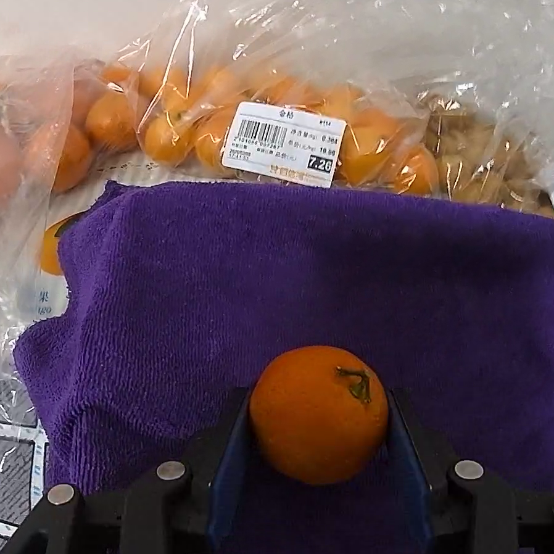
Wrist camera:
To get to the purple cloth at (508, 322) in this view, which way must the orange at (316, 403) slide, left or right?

right

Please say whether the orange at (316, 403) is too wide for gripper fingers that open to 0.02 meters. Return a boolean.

True

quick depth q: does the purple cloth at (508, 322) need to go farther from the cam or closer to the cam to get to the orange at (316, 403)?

closer

